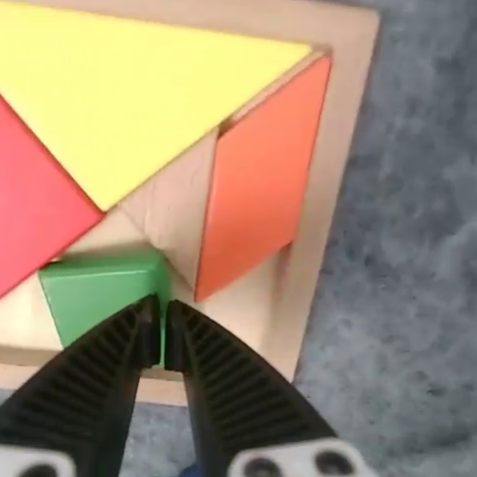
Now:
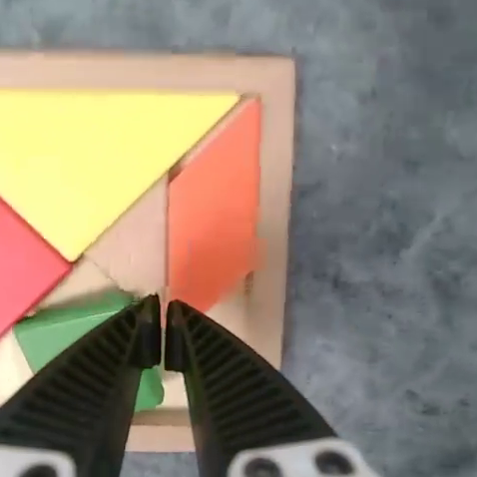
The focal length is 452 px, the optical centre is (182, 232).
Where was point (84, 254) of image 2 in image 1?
[118, 205]
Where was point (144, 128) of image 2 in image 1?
[198, 74]
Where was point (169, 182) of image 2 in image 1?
[218, 137]
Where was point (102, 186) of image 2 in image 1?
[144, 134]
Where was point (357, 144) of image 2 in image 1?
[424, 119]
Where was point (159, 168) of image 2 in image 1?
[208, 122]
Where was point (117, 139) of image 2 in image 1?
[166, 83]
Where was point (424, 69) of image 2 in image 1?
out of view
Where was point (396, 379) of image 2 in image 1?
[409, 358]
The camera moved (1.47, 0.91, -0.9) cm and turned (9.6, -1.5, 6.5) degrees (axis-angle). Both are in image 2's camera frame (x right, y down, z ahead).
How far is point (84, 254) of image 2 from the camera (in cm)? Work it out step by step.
Same point in image 1: (118, 205)
Lens distortion: small
With the camera's turn undone = (118, 205) rotated by (-9.6, 1.5, -6.5) degrees = (131, 288)
Disparity in x = 131 - 84 = 47 px
Pixels from centre = 131 - 182 = -51 px
Depth = (focal length * move right - pixels from centre * move ahead) / disparity = (452 * 1.47 - (-51) * (-0.9)) / 47 = (664.44 - 45.9) / 47 = 618.54 / 47 = 13.2 cm
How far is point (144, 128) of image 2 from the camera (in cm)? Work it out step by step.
Same point in image 1: (198, 74)
Lens distortion: small
With the camera's turn undone = (198, 74) rotated by (-9.6, 1.5, -6.5) degrees = (196, 153)
Disparity in x = 196 - 144 = 52 px
Pixels from centre = 196 - 182 = 14 px
Depth = (focal length * move right - pixels from centre * move ahead) / disparity = (452 * 1.47 - 14 * (-0.9)) / 52 = (664.44 - (-12.6)) / 52 = 677.04 / 52 = 13.0 cm
